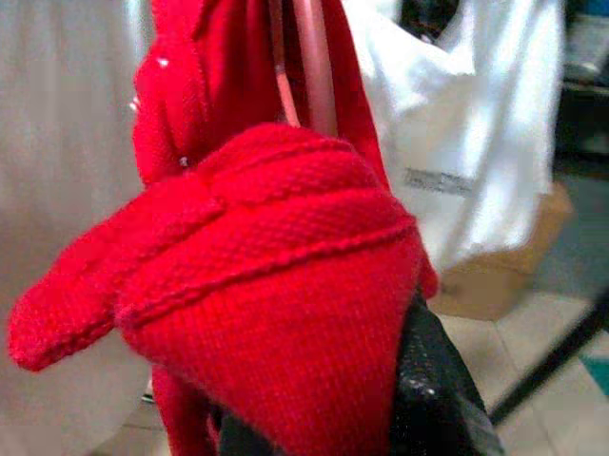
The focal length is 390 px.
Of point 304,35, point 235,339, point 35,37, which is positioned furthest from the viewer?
point 35,37

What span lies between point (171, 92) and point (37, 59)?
1.080 feet

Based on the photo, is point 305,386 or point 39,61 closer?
point 305,386

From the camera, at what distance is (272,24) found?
0.354 ft

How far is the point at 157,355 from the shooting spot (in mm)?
53

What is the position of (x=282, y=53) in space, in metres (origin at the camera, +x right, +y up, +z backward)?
(-0.007, 0.049, -0.111)

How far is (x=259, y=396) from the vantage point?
52 mm

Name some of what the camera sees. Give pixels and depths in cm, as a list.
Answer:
- red cloth (267, 276): 5.3 cm

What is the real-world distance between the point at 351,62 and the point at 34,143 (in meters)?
0.373

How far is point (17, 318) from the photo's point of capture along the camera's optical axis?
0.196 ft

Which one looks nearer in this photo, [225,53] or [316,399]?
[316,399]

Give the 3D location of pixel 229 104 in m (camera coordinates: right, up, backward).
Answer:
(-0.021, 0.033, -0.106)

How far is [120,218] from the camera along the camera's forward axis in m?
0.062

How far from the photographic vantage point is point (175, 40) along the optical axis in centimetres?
10.1

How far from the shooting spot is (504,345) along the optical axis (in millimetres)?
1023

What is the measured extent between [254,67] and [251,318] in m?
0.084

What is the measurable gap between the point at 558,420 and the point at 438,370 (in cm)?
108.0

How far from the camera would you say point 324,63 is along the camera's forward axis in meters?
0.097
